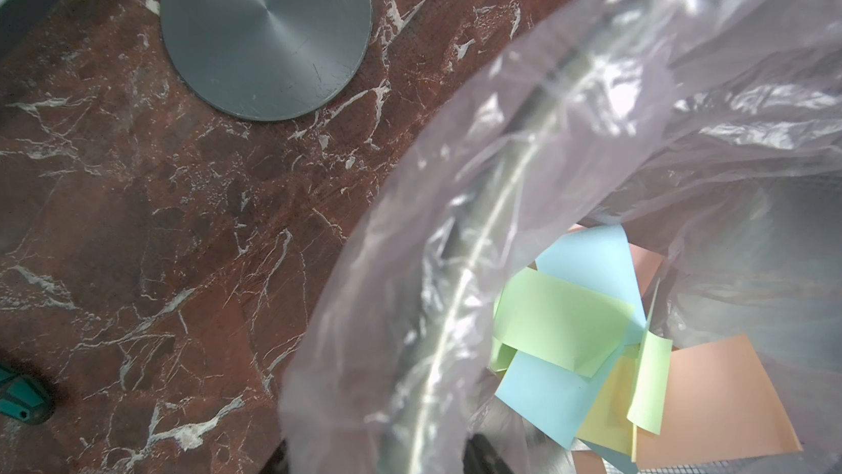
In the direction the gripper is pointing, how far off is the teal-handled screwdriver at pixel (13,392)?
13.9 cm

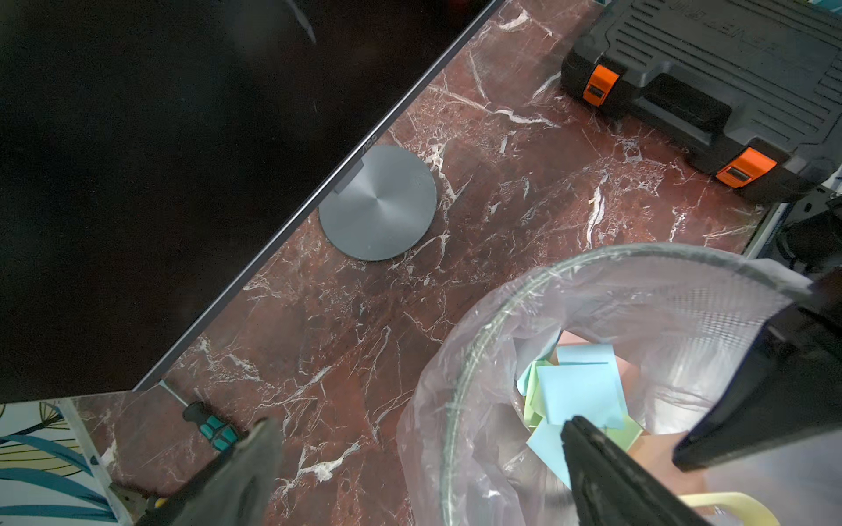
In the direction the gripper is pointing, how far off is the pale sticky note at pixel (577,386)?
14.5 cm

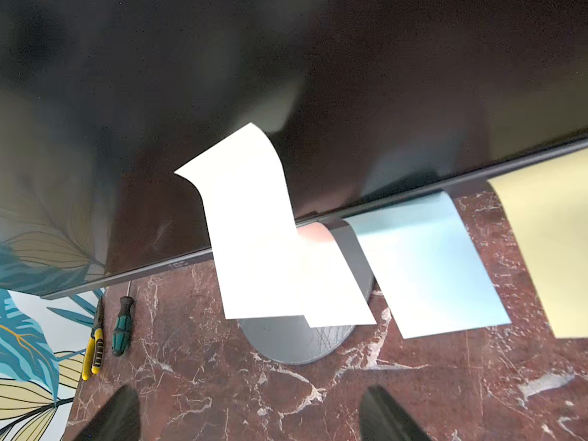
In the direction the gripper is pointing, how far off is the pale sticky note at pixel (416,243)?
8.5 cm

